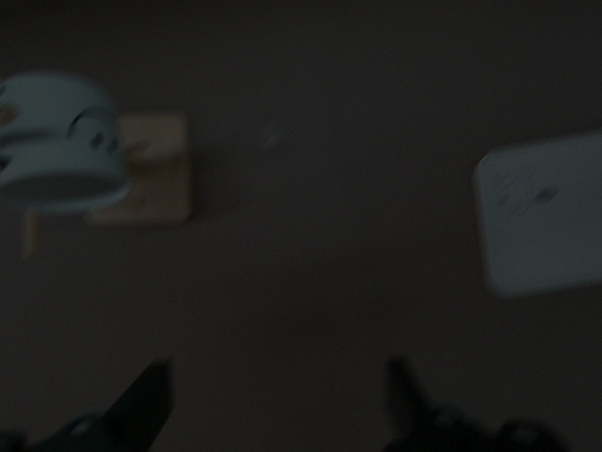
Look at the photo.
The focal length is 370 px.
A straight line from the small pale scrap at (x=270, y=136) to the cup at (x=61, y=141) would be 31 cm long.
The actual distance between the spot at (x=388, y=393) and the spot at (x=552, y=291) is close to 54 cm.
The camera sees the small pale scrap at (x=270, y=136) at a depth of 54 cm.
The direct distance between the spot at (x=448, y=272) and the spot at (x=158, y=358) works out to 48 cm.
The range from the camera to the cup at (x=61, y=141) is 27 cm.
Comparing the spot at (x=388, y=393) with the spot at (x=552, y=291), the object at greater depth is the spot at (x=552, y=291).
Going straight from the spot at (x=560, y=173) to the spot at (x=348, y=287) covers 36 cm.
